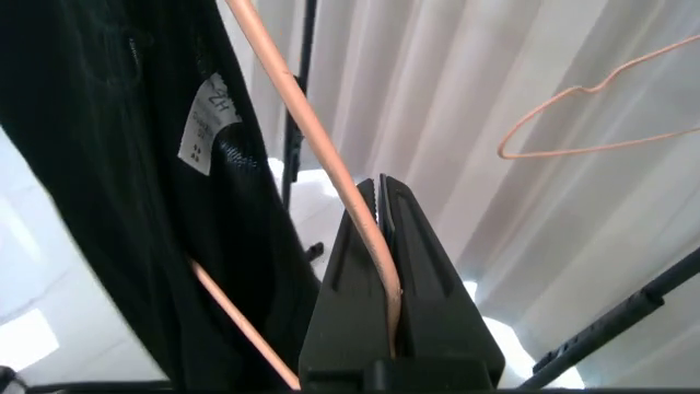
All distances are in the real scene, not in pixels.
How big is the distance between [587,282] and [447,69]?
774 mm

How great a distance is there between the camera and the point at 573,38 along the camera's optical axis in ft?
2.670

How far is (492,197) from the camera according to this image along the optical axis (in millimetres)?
1135

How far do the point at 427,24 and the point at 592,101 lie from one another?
1.609 feet

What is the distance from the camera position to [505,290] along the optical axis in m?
1.248

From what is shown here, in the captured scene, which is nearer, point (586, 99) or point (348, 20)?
point (586, 99)

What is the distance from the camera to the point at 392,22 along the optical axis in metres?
1.103

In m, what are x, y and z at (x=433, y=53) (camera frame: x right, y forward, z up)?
(0.262, 1.058, 0.433)

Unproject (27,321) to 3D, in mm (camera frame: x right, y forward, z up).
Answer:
(-903, 983, -354)

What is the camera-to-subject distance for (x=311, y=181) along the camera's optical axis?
1590 millimetres

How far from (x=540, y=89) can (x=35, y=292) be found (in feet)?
5.082

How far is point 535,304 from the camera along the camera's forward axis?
3.973 feet

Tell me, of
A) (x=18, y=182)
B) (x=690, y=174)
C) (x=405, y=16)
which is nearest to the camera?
(x=690, y=174)

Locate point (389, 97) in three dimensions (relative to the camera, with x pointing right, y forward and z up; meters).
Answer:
(0.152, 1.240, 0.347)

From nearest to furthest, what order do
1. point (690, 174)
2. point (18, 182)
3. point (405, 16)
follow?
point (690, 174)
point (405, 16)
point (18, 182)

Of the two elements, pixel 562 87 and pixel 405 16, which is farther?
pixel 405 16

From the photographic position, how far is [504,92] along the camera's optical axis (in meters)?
0.973

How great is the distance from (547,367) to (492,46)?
77.6 cm

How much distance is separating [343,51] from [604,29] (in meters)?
0.781

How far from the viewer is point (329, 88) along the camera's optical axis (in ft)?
4.555

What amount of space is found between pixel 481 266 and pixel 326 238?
0.596 meters

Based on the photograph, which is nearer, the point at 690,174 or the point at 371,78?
the point at 690,174

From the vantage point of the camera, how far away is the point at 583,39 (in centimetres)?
80.3
